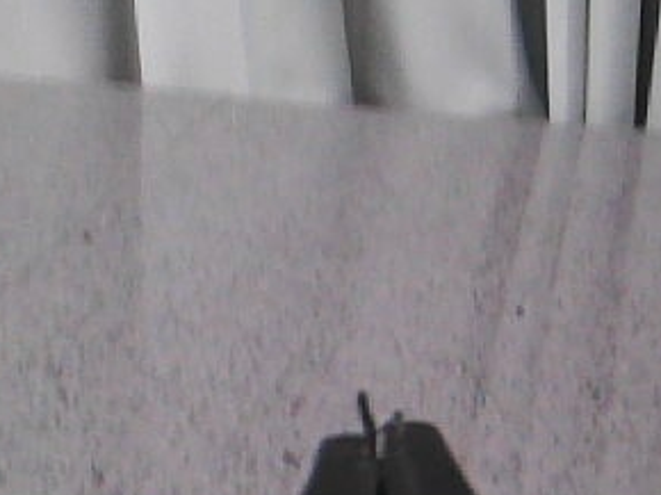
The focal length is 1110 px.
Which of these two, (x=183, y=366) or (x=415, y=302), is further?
(x=415, y=302)

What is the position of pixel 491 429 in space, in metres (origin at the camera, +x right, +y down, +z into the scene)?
(0.046, 0.052, 0.318)

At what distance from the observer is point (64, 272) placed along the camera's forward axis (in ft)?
1.358

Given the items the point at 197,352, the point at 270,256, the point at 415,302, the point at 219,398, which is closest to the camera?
the point at 219,398

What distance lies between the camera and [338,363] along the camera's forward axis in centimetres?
35.3

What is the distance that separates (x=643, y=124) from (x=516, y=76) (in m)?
0.081

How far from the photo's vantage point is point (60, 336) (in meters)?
0.368

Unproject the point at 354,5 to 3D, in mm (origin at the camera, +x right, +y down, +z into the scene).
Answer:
(14, -144, 661)

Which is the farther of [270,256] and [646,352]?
[270,256]

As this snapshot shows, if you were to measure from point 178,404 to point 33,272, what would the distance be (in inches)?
4.38

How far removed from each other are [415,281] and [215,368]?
0.096 m

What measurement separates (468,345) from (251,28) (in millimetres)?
331

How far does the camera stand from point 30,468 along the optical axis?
11.81 inches

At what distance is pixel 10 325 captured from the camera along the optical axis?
37.4 centimetres

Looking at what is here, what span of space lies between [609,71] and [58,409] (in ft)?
1.364

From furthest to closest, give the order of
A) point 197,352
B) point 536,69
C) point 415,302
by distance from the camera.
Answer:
point 536,69 > point 415,302 > point 197,352

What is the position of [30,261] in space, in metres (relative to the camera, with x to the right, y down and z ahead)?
(-0.112, 0.005, 0.424)

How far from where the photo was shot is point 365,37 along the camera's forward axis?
66.9cm

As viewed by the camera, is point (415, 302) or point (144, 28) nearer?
point (415, 302)

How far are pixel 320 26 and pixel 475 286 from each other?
0.284m

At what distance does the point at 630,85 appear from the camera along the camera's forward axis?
638 mm

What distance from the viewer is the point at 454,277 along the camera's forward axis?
416 mm

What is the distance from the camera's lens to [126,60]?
27.34 inches
